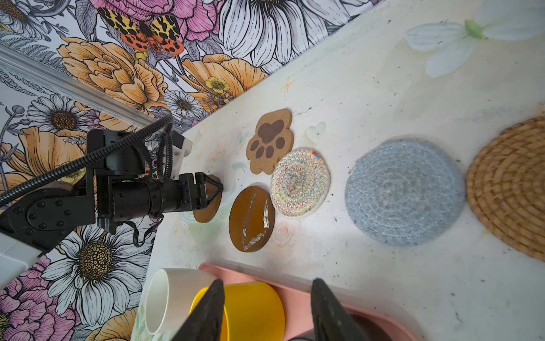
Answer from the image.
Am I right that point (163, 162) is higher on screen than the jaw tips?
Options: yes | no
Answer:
yes
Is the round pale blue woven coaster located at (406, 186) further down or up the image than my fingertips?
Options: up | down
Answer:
up
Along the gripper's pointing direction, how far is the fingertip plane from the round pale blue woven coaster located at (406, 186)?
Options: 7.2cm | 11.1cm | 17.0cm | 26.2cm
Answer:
11.1cm
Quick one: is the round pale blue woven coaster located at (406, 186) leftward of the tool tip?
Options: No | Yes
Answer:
No
